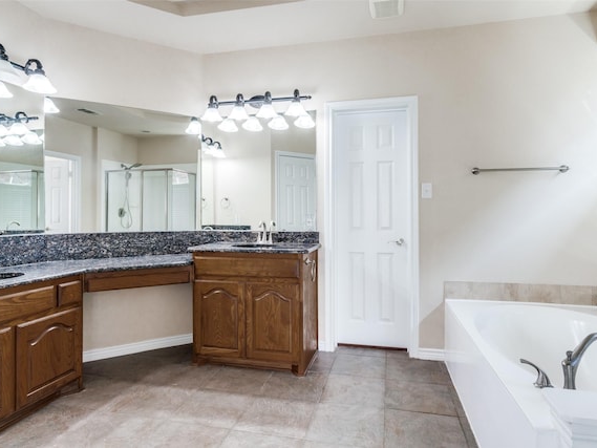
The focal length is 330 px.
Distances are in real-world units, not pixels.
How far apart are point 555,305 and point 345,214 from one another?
5.25ft

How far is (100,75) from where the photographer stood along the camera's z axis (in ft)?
8.61

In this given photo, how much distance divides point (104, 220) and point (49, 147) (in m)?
0.63

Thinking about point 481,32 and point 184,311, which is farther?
point 184,311

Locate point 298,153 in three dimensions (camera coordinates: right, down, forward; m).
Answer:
(0.00, -0.59, 2.78)

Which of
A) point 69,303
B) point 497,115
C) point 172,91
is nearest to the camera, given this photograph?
point 69,303

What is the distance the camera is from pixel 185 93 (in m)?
2.91

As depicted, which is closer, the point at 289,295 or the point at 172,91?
the point at 289,295

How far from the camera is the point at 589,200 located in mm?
2244

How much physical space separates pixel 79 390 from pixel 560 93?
375 cm

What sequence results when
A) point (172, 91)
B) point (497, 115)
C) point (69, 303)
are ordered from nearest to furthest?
point (69, 303) < point (497, 115) < point (172, 91)

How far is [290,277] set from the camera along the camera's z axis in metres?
2.28

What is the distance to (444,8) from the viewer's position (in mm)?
2258

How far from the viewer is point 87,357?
258cm

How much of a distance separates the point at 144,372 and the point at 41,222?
4.20 ft

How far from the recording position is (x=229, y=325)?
2395 millimetres

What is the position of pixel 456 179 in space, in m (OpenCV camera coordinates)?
(1.18, -0.33, 2.46)

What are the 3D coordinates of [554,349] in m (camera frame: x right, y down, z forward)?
(1.54, 0.76, 1.97)

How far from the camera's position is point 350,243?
112 inches

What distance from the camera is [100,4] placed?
7.57ft

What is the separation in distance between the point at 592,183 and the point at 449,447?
198cm

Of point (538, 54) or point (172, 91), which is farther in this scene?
point (172, 91)

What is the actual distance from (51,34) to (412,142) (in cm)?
278
